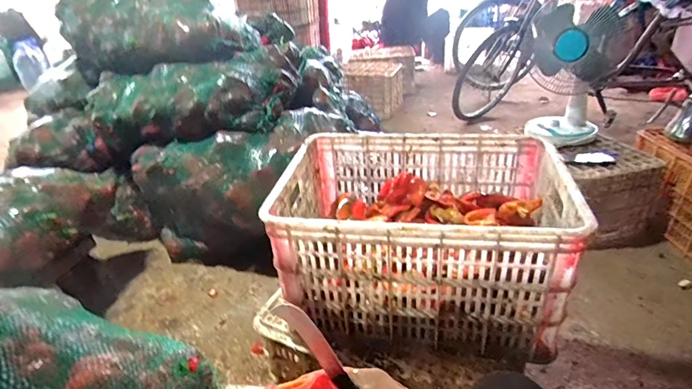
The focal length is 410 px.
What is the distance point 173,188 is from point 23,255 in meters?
0.429

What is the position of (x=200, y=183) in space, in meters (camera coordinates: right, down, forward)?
(-0.454, -0.033, 1.282)

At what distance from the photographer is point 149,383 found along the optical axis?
0.627 meters

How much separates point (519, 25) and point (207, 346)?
2.321 meters

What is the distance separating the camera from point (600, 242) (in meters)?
1.489

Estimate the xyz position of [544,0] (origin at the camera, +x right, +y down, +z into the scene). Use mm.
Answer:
(1006, -983, 2088)

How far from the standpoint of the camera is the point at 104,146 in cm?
157.1

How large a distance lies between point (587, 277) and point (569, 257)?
2.822 feet

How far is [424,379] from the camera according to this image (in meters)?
0.724

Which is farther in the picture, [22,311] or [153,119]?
[153,119]

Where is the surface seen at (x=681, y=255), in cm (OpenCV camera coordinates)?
(111.9, 20.5, 137.0)

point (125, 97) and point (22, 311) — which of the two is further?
point (125, 97)

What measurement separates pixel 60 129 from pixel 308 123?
1.014m

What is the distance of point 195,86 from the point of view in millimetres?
1285

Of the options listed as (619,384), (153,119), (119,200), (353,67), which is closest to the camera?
(619,384)

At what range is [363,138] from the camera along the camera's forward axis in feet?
3.015

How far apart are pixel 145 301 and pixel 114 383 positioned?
0.750 meters

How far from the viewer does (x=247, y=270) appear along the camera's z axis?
1.397m

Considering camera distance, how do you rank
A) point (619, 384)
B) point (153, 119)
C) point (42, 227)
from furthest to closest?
point (153, 119)
point (42, 227)
point (619, 384)

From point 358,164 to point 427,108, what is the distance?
6.315 ft

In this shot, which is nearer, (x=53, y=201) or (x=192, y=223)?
(x=53, y=201)

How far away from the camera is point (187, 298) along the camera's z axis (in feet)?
4.263

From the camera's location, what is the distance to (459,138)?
2.890ft
